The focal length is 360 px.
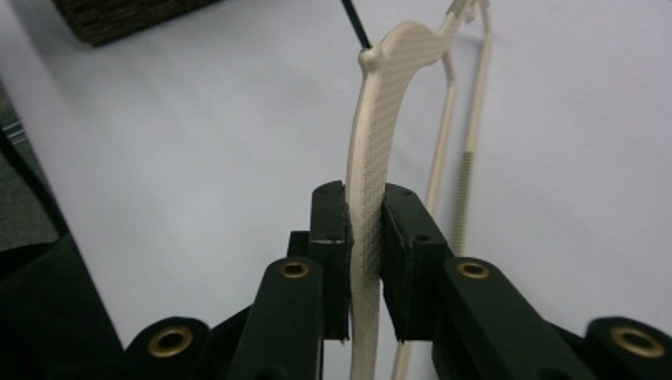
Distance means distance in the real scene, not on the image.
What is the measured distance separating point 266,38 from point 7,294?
0.933ft

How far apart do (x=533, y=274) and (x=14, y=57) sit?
391 millimetres

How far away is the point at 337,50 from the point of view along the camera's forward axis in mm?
283

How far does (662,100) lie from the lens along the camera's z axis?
0.256 metres

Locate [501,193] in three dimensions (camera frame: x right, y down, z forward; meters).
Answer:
(0.097, 0.002, 0.212)

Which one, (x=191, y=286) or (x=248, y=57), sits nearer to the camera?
(x=191, y=286)

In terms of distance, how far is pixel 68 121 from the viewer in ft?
0.781

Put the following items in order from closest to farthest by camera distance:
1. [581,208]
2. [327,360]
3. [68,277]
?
[327,360] → [581,208] → [68,277]

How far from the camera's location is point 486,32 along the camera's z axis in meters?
0.297

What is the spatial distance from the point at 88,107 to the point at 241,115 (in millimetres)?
108

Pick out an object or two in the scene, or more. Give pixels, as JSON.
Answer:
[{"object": "hanger", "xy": [375, 199]}]

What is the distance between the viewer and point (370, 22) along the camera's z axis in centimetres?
30.4

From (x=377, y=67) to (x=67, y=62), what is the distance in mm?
296

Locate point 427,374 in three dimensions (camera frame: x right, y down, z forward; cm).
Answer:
(4.0, 8.1, 15.8)

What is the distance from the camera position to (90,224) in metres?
0.196

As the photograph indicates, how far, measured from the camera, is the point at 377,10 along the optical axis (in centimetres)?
31.4

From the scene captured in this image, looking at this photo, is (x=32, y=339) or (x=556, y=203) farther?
(x=32, y=339)

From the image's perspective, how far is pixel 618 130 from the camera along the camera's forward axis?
0.241m
